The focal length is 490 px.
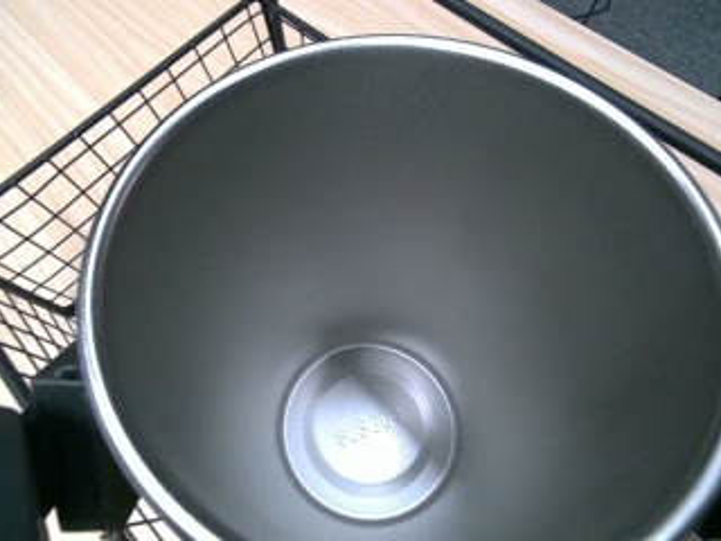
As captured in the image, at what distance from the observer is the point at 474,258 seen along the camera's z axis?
0.334 ft

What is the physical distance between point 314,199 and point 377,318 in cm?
4.3

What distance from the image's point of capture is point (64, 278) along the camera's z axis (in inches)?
8.91

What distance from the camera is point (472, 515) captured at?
0.099 meters

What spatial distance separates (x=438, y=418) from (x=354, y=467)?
0.024 meters

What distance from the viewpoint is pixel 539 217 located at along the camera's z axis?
0.090 metres

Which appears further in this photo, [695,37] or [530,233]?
[695,37]

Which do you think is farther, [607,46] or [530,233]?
[607,46]

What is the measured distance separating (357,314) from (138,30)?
262mm

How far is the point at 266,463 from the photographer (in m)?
0.101

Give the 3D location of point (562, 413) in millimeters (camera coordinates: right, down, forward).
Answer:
(36, 26, 90)

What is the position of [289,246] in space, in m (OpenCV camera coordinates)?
(-0.015, -0.005, 0.100)

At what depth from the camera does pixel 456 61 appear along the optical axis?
0.259 ft

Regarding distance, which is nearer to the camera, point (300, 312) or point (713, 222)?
point (713, 222)

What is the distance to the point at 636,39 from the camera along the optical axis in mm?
1129

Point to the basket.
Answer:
(25, 224)

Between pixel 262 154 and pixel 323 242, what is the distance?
25 mm

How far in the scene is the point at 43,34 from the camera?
290mm
